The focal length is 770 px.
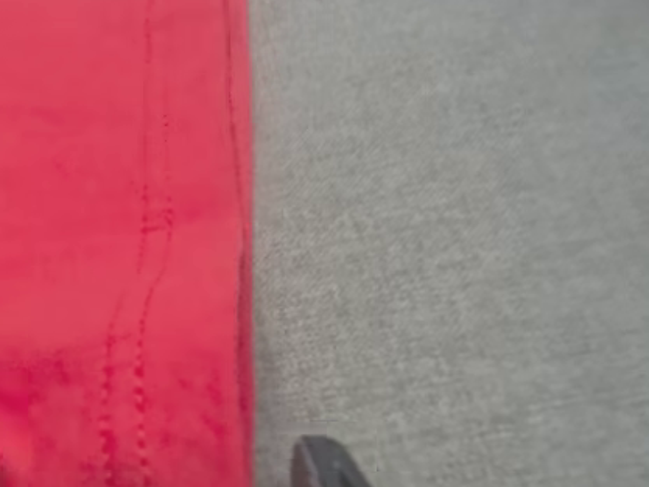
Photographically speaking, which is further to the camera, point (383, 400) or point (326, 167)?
point (326, 167)

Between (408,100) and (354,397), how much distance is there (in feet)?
0.203

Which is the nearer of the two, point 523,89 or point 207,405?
point 207,405

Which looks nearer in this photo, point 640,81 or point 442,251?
point 442,251

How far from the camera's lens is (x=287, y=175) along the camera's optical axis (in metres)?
0.142

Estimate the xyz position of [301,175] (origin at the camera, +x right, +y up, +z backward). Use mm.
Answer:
(-5, 12, -142)

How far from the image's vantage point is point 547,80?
0.154 meters

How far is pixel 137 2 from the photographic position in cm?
18.1

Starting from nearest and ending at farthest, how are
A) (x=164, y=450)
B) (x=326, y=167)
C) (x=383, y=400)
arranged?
(x=164, y=450), (x=383, y=400), (x=326, y=167)

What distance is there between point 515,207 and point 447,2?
0.057m

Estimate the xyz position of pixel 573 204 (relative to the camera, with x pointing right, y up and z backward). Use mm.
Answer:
(37, 5, -134)

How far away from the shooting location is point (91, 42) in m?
0.174

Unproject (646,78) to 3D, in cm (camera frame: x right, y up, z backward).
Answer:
(5.2, 2.6, -15.2)

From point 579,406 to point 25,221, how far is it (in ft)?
0.311

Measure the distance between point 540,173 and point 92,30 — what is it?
10.1 cm

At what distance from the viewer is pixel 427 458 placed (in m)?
0.107

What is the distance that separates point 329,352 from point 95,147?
6.4 cm

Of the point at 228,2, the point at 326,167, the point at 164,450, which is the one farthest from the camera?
the point at 228,2

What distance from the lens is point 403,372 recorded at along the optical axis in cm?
11.6

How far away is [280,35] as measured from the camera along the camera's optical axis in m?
0.170

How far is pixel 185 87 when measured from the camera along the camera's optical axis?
0.156m

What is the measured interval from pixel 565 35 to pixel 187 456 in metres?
0.110

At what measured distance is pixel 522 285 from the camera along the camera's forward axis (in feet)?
0.408
